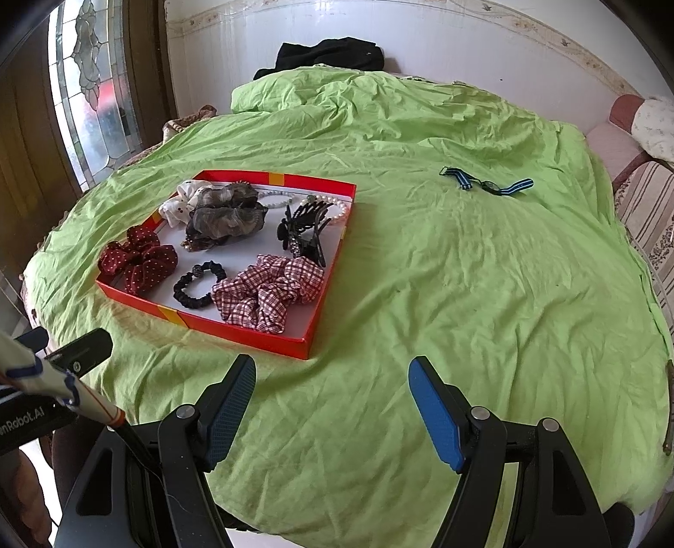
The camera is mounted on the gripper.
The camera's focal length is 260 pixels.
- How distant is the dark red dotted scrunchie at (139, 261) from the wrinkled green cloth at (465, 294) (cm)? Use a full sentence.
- The distance separating the wrinkled green cloth at (465, 294) and the dark red dotted scrunchie at (139, 261) is roughly 36.4 centimeters.
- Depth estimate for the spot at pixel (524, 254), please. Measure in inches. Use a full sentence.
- In this image, the depth of the spot at pixel (524, 254) is roughly 12.8 inches.
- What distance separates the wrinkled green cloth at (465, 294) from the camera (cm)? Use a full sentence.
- From the viewpoint of this photo, the wrinkled green cloth at (465, 294) is 26.7 centimeters away.
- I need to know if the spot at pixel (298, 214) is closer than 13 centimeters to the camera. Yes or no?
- no
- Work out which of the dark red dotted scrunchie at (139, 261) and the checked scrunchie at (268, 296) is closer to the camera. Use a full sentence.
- For the dark red dotted scrunchie at (139, 261) versus the checked scrunchie at (268, 296), closer to the camera is the checked scrunchie.
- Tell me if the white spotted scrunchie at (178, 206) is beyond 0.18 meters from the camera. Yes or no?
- yes
